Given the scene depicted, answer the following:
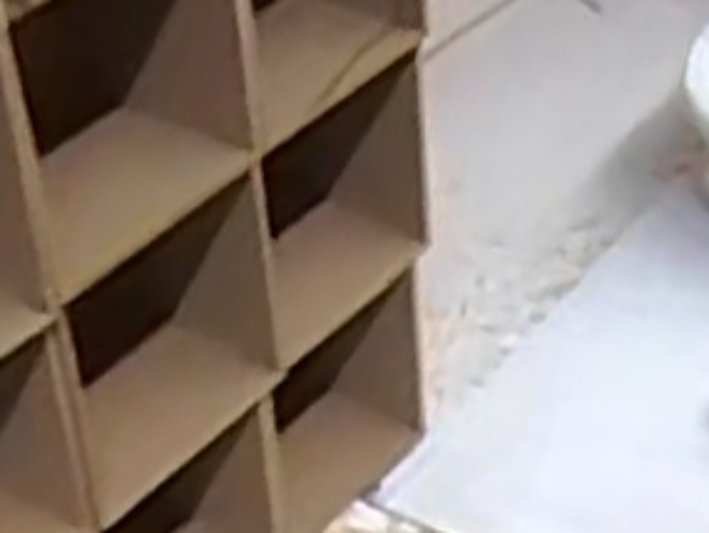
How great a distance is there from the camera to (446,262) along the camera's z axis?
99.6cm

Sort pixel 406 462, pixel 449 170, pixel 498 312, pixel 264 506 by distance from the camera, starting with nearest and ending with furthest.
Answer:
1. pixel 264 506
2. pixel 406 462
3. pixel 498 312
4. pixel 449 170

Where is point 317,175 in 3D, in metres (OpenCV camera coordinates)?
(-0.017, -0.041, 0.800)

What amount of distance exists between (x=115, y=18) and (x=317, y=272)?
0.210 metres

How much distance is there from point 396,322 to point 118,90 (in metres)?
0.213

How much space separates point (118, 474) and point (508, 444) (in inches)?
8.11

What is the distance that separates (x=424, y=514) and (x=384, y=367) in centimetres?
7.5

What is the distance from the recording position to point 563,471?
844 millimetres

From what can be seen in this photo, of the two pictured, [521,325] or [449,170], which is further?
[449,170]

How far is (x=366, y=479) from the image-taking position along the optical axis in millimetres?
863

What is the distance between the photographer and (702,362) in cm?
88.6

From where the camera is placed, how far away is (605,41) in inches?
48.32

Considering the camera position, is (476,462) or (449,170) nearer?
(476,462)

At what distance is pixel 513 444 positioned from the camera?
866 mm

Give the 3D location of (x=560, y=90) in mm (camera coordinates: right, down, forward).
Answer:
(139, -118, 1180)

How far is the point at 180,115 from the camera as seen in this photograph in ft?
2.273

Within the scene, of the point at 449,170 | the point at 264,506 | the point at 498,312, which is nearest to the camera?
the point at 264,506

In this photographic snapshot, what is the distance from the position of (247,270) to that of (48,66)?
0.376ft

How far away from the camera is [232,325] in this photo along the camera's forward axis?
0.729m

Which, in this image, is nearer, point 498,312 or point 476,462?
point 476,462

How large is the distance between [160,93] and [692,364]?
34.1 centimetres

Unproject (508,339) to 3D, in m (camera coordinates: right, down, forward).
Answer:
(0.083, 0.040, 0.939)

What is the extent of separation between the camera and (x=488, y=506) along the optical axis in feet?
2.732
